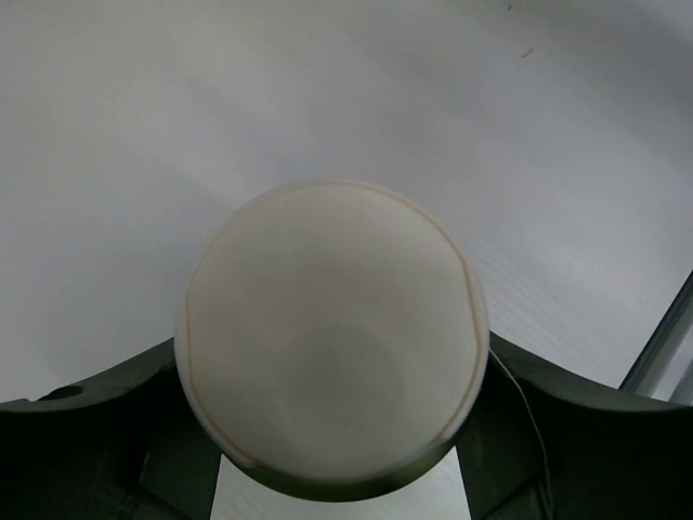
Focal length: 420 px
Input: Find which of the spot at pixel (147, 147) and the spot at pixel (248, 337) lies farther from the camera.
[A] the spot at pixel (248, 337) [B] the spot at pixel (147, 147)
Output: B
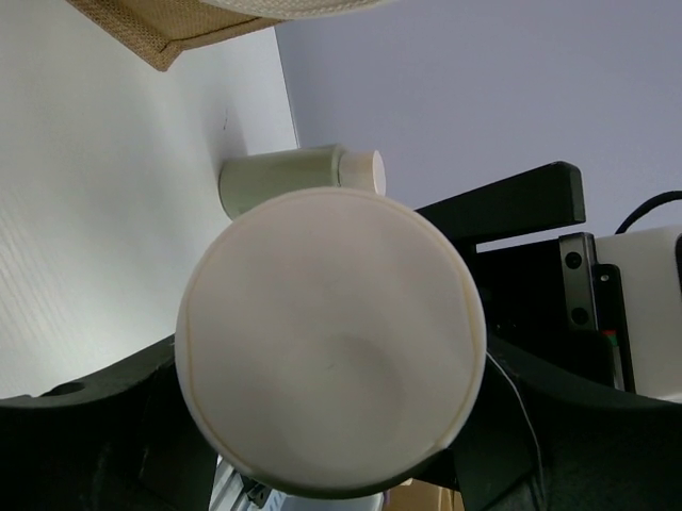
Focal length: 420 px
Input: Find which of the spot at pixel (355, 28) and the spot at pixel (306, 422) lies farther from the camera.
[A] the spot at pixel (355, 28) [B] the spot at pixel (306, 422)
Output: A
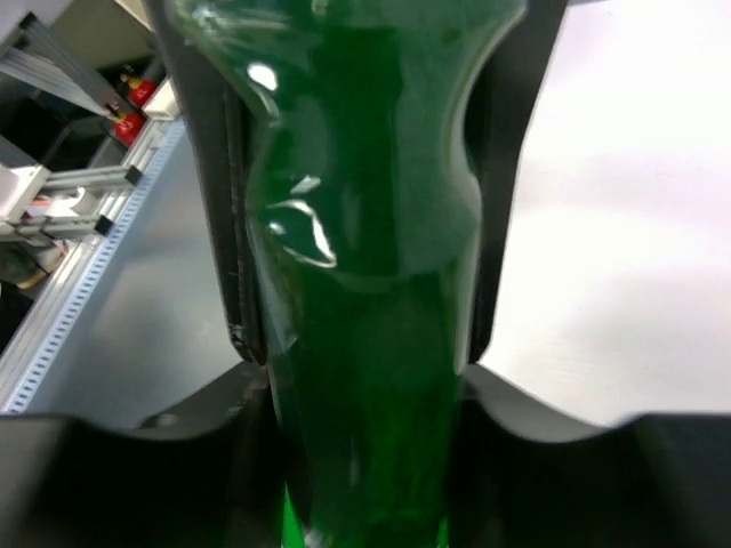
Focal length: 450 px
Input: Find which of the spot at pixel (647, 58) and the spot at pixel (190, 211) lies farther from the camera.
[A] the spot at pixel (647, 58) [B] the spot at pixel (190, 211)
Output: B
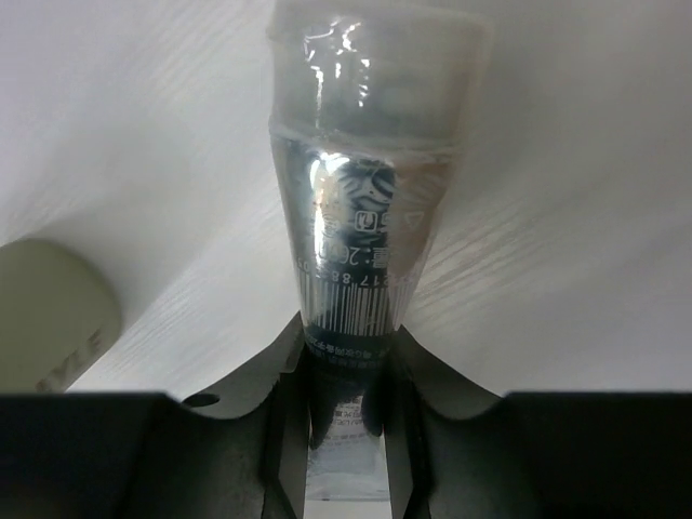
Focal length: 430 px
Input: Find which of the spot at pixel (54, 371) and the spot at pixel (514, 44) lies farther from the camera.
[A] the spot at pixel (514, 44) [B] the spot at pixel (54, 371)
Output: B
